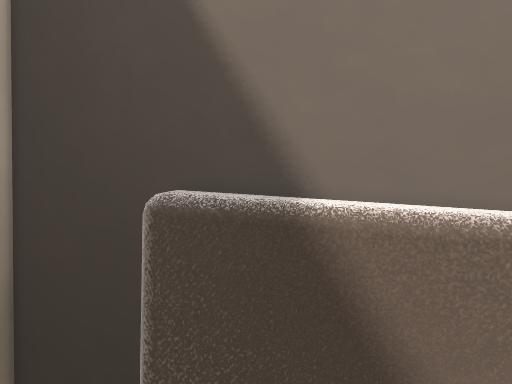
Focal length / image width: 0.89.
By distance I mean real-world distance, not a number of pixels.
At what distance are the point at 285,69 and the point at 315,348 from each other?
0.61 meters

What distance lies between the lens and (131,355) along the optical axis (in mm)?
1217

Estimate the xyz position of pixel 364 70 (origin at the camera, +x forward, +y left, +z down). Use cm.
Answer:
(101.2, -23.9, -26.8)

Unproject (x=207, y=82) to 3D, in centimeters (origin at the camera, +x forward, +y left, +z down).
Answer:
(110.5, 11.7, -26.4)

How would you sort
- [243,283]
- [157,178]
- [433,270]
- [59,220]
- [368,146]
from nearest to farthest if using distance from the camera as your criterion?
1. [433,270]
2. [243,283]
3. [368,146]
4. [157,178]
5. [59,220]

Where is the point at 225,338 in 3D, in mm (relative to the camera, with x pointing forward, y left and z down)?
(961, 64, 307)

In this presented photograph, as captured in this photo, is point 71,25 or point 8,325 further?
point 8,325

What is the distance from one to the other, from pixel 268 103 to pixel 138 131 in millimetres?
343

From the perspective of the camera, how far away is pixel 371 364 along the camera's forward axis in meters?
0.89

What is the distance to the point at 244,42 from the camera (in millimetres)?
1075

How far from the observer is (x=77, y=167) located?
3.982ft

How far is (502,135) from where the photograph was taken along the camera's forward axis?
0.95m

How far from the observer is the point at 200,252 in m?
0.96

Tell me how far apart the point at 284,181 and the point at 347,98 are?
0.773ft

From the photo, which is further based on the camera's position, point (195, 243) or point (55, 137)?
point (55, 137)

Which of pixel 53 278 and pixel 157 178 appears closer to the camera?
pixel 157 178

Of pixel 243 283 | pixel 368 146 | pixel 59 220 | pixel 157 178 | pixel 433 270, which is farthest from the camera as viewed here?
pixel 59 220

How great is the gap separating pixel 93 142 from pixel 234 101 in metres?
0.40

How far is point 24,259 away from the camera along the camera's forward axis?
1.28m

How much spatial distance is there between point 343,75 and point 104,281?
80.2cm

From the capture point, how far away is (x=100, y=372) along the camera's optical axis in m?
1.25

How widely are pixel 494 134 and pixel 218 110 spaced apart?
0.61 meters

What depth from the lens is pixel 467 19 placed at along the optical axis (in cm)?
95.3
